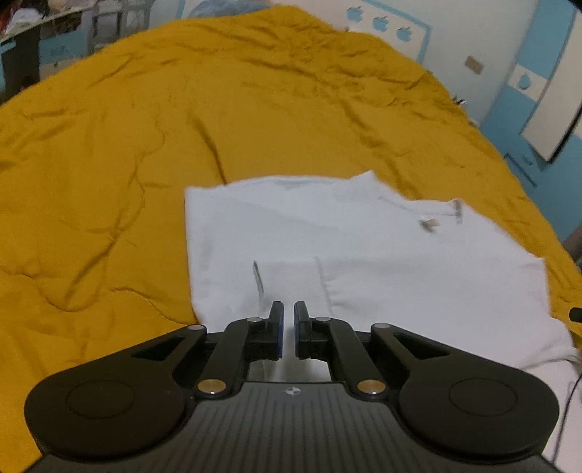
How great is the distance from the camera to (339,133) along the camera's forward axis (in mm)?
431

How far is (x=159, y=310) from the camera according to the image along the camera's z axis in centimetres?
17.0

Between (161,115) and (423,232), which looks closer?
(423,232)

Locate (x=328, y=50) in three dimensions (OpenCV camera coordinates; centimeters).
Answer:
(16.1, -81.7, 93.0)

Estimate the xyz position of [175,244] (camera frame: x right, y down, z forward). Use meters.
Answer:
(-0.095, 0.000, 0.210)

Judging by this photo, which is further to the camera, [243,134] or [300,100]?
[300,100]

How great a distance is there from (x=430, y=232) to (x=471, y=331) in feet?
0.436

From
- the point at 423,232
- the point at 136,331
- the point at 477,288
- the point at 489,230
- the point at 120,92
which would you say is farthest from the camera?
the point at 120,92

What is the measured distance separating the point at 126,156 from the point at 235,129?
0.158 metres

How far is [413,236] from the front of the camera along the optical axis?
0.888ft

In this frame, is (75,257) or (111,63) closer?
(75,257)

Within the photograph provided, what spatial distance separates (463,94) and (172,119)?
6.705 feet

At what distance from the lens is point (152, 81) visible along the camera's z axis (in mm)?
447

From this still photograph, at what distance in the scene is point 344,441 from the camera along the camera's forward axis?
0.044m

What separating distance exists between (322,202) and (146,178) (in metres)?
0.186

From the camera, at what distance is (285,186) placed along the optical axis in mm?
271

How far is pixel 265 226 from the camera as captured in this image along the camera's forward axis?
219 millimetres

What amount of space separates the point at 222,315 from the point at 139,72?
0.641 metres

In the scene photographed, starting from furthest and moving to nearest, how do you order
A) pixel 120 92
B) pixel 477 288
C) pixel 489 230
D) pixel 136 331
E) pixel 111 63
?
pixel 111 63 > pixel 120 92 > pixel 489 230 > pixel 477 288 > pixel 136 331

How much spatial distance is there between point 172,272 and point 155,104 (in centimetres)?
33.5

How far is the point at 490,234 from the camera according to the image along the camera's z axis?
32.8 cm

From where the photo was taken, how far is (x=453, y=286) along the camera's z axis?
0.759 feet

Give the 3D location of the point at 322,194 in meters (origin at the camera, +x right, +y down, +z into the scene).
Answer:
(0.033, -0.052, 0.280)
